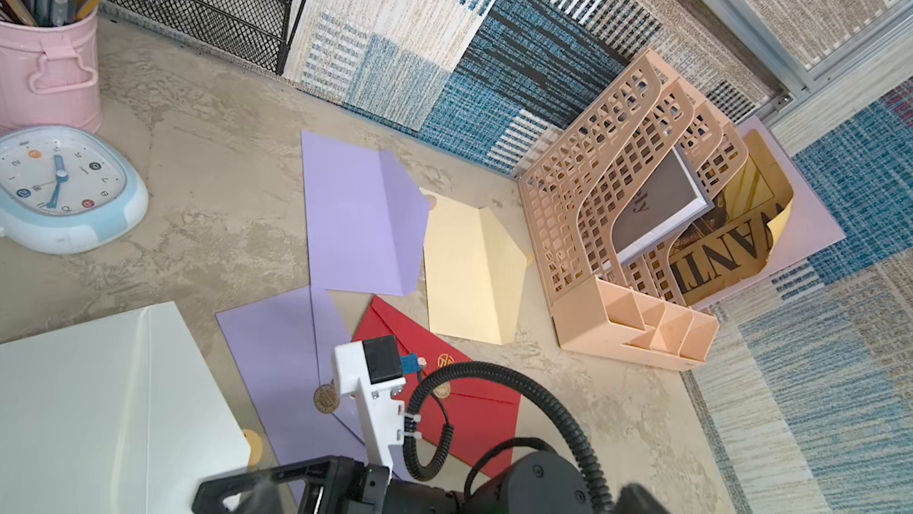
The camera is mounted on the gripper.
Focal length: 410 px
Ignoring the half of the frame that the clock is missing from, which half remains to look at, right or left? Answer in JSON.
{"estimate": "left"}
A robot computes the horizontal offset from the purple envelope at (365,200) to the clock in image pixels, with x increasing rightward. Is that offset negative or positive? Answer in JSON.
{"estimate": "negative"}
If a horizontal line sweeps down the photo from its top edge, which would it touch first, the red envelope at (480,402) or the clock? Answer in JSON.
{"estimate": "the clock"}
If a function returns true when its first argument is nearer the camera, does `check(the red envelope at (480,402), the clock)` return true? Answer in JSON.
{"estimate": "no"}
